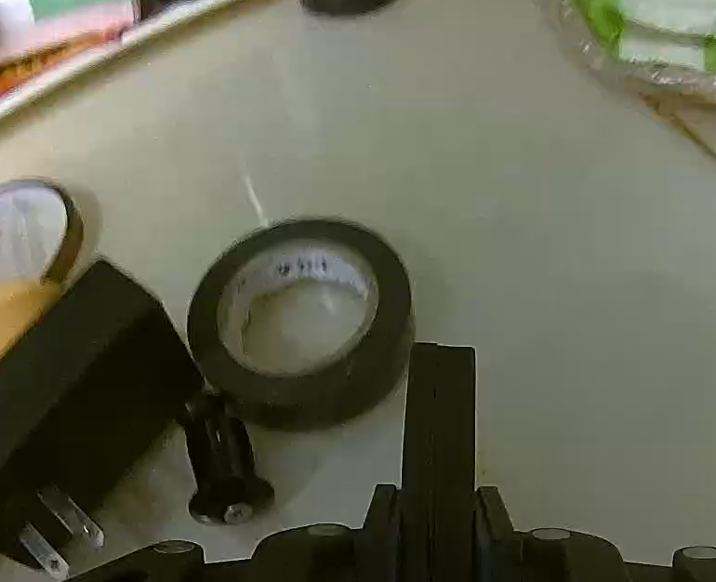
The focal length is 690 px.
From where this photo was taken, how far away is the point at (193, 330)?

~8.6 inches

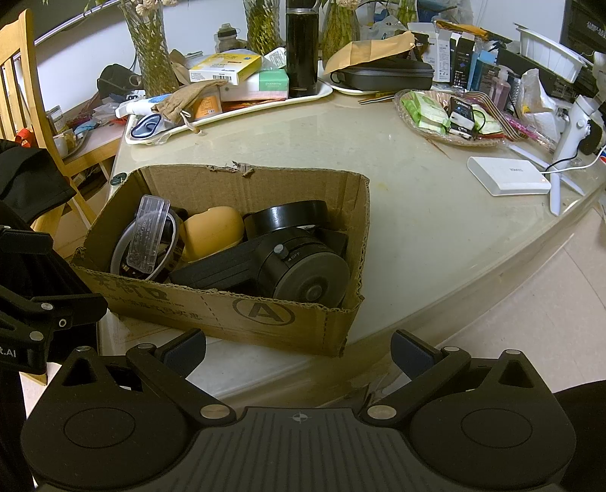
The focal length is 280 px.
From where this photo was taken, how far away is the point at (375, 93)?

~20.7 inches

